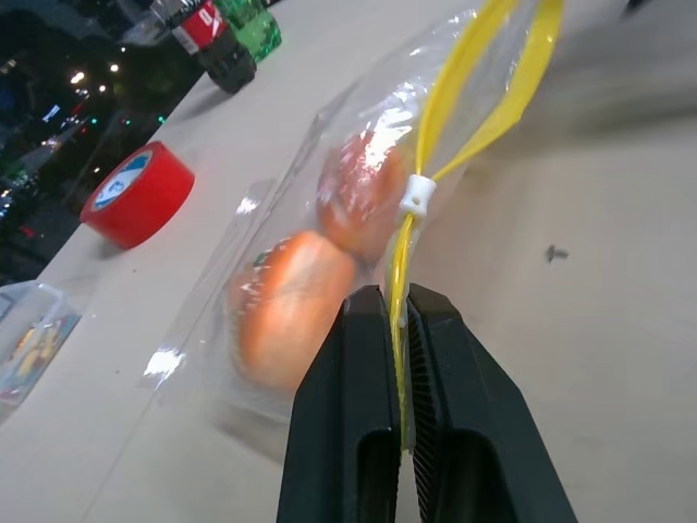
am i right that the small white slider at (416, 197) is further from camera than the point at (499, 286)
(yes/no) no
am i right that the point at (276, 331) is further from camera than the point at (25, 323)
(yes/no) no
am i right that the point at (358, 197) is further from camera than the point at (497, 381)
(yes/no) yes
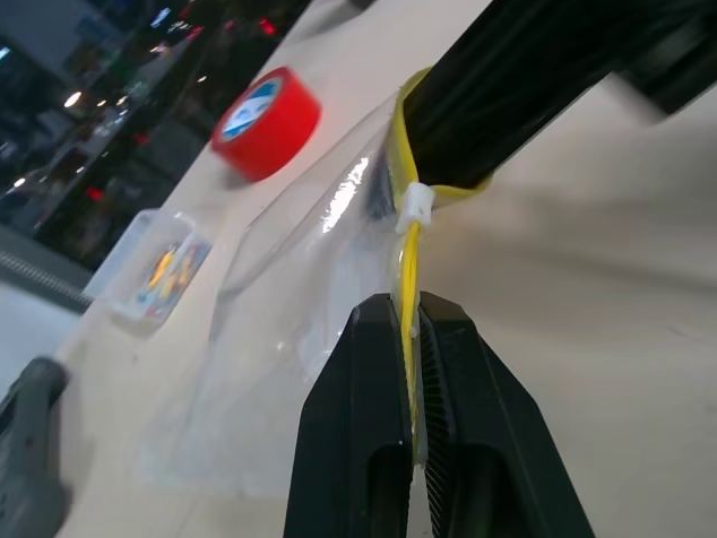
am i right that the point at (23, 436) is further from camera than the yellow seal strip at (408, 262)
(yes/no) yes
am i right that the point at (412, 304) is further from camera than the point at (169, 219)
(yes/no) no
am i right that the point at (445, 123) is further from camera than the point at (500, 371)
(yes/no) yes
